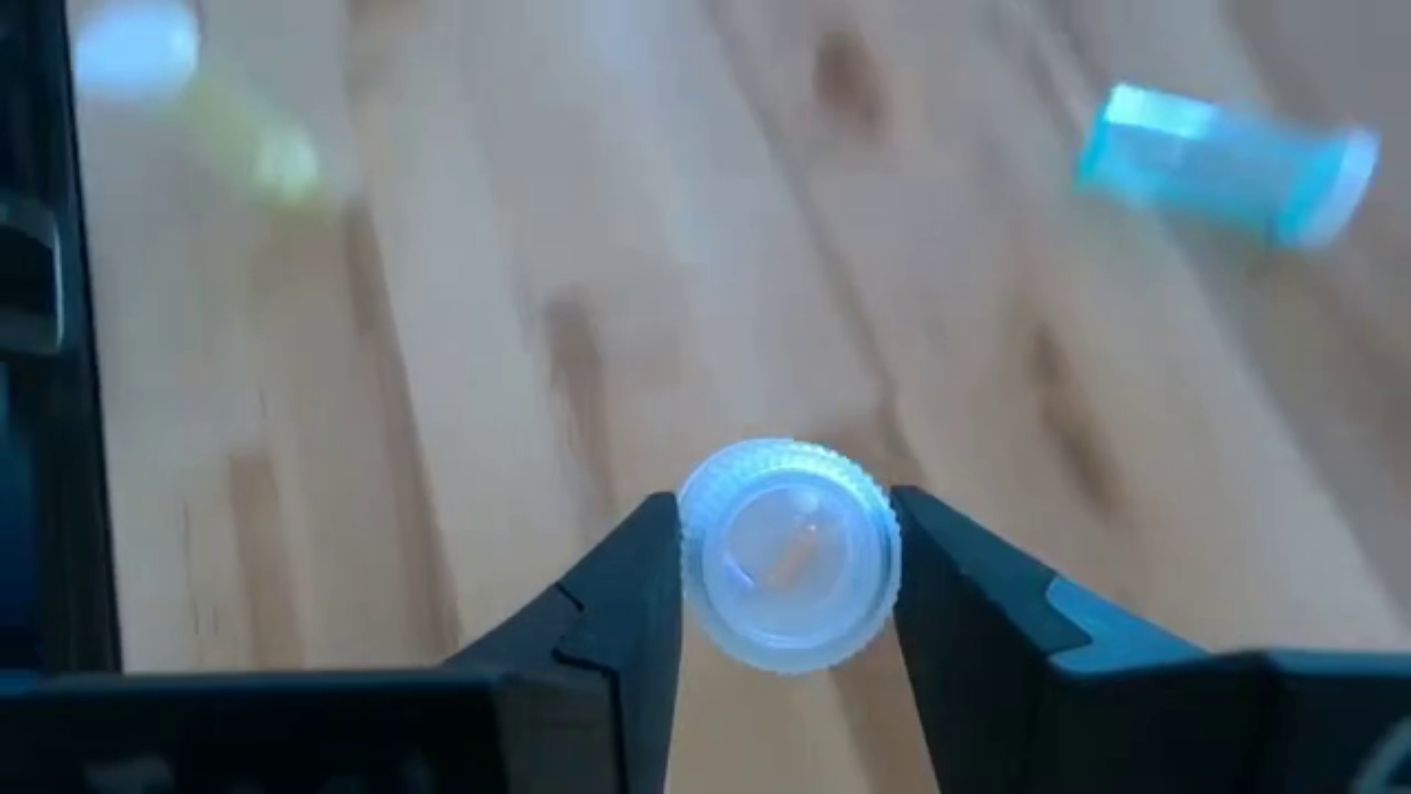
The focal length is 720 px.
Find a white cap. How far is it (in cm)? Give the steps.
Location: (790, 537)
Edge pixels: (789, 442), (789, 671)
Span in pixels = 671 - 442 = 229 px
Real span ≈ 3.1 cm
Distance = focal length * real span / span in pixels = 720 * 3.1 / 229 = 9.7 cm
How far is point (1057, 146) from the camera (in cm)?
20.6
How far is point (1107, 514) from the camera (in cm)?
18.0
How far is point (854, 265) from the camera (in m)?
0.203
